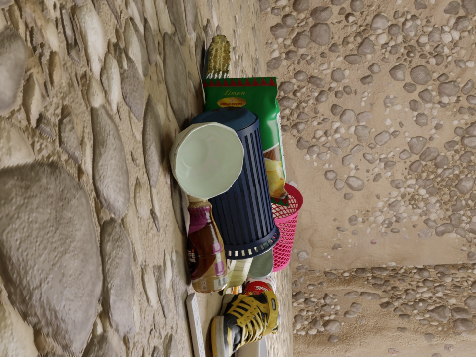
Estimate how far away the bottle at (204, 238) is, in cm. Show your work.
Edge pixels: (195, 197), (210, 292)
Actual span ≈ 15.5 cm
Apparent span = √((210 - 195)² + (292 - 197)²) = 96 px
Focal length ≈ 450 px
Distance from the camera = focal length × actual span / apparent span = 450 × 15.5 / 96 = 72.7 cm
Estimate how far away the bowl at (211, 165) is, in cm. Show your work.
Edge pixels: (208, 122), (207, 199)
Actual span ≈ 11.8 cm
Apparent span = √((208 - 207)² + (199 - 122)²) = 77 px
Distance from the camera = focal length × actual span / apparent span = 450 × 11.8 / 77 = 69.0 cm
